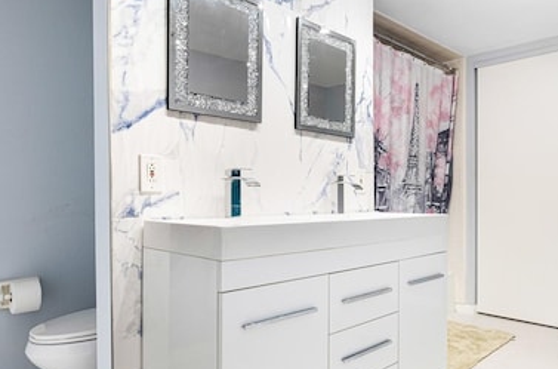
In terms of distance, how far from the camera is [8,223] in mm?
2237

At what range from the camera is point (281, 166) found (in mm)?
1963

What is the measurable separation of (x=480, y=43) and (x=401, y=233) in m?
2.41

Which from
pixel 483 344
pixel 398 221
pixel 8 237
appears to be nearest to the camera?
pixel 398 221

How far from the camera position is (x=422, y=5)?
2.76 m

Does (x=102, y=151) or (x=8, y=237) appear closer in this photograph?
(x=102, y=151)

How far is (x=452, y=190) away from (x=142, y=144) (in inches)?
112

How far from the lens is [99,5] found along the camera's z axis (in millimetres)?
1546

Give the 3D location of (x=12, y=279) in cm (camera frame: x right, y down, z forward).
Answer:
(-127, 47, 221)

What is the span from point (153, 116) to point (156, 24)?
323 mm

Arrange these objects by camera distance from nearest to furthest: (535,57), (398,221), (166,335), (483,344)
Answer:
(166,335)
(398,221)
(483,344)
(535,57)

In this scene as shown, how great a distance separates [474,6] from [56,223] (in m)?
2.77

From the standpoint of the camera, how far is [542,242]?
10.1ft

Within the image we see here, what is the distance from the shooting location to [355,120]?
2323 millimetres

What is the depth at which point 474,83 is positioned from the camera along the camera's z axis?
11.8 ft

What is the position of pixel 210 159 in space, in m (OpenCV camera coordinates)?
(-0.25, -0.09, 1.72)

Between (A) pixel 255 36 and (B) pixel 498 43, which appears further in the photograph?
(B) pixel 498 43

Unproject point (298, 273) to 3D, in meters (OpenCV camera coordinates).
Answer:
(0.06, 0.27, 1.30)

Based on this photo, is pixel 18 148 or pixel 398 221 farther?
pixel 18 148

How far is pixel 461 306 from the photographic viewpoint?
11.3ft

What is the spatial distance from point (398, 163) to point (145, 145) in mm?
1922

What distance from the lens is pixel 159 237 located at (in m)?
1.42

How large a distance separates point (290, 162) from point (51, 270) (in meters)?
1.38
